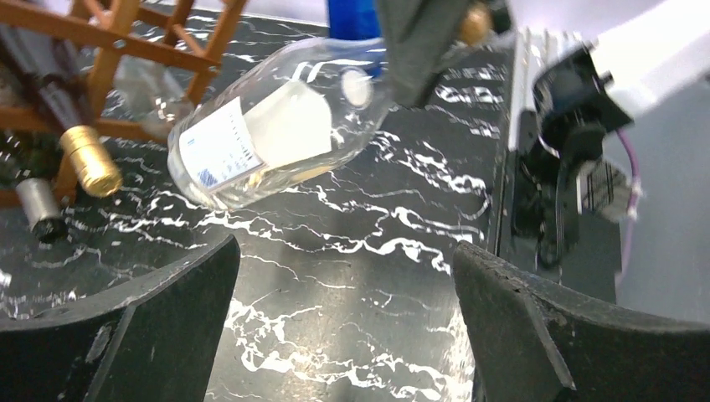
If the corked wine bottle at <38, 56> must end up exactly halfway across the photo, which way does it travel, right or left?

right

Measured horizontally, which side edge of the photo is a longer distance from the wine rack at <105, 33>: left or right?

right

